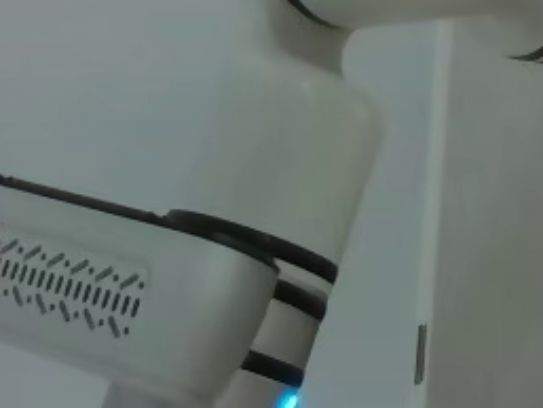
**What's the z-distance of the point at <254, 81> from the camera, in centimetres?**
About 41.1 centimetres.

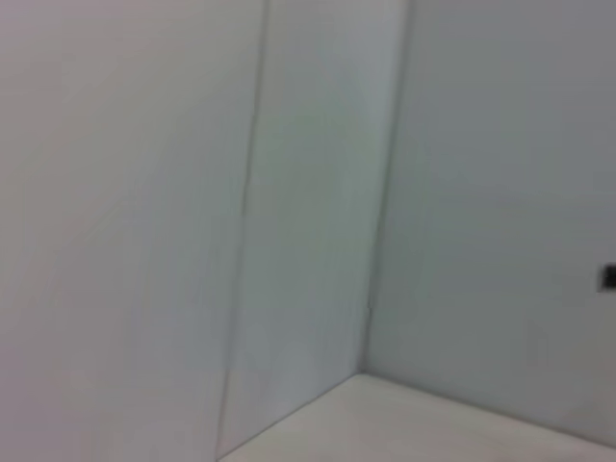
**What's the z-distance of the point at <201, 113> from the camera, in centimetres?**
About 47.6 centimetres.

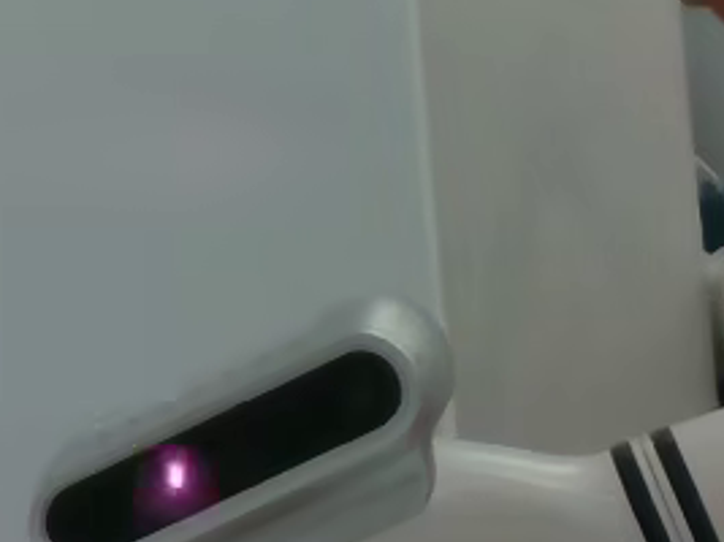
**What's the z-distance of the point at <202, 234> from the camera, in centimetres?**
About 80.6 centimetres.

